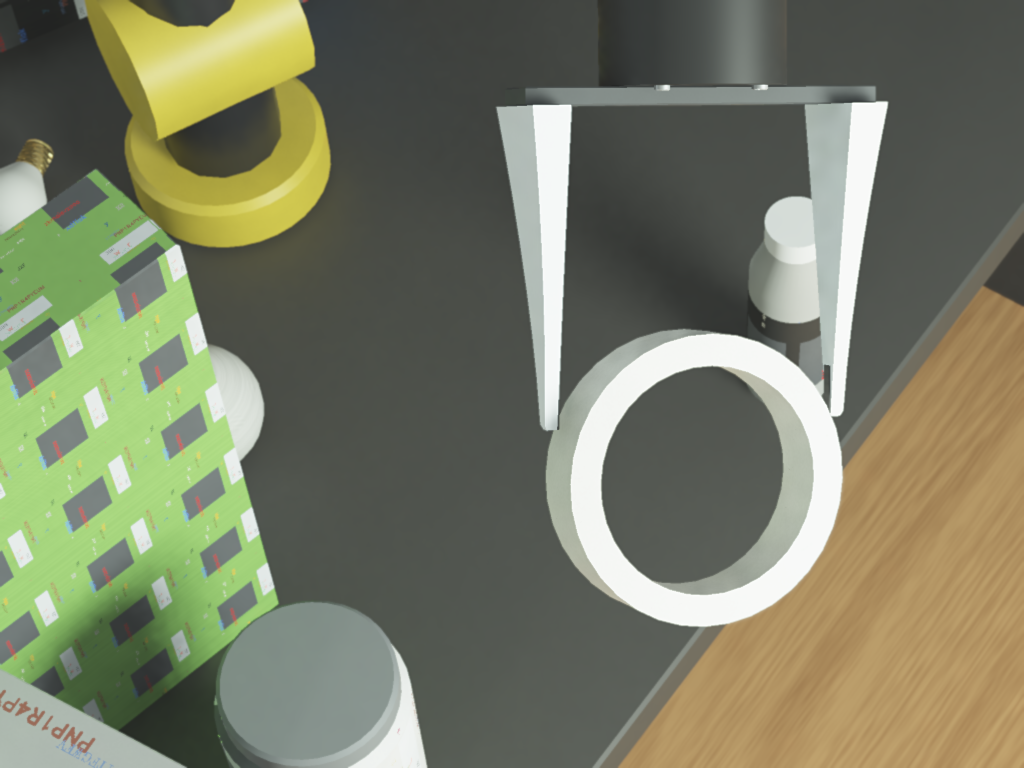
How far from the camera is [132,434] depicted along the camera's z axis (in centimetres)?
104.4

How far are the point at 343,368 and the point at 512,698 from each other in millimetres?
211

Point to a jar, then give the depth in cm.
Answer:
[315,693], 103.6 cm

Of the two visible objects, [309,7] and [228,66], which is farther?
[309,7]

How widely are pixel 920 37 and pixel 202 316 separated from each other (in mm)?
431

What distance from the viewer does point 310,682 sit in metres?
1.04

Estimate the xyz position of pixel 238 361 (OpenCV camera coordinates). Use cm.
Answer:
(-13.6, -1.1, 124.6)

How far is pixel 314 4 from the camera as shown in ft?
4.74

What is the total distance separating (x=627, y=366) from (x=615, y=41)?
0.10m

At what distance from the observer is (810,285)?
119.4 cm

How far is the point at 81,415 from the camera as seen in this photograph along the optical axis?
1.01 meters

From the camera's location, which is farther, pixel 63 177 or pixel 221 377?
pixel 63 177

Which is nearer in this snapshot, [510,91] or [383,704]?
[510,91]

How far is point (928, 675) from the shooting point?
1877 mm

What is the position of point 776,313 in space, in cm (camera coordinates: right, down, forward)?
(12.7, -3.4, 120.8)

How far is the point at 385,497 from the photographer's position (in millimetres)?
1259

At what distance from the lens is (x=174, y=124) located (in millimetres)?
1265

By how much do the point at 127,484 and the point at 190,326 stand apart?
8.4 centimetres

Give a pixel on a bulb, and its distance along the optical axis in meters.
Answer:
[23,184], 1.338 meters
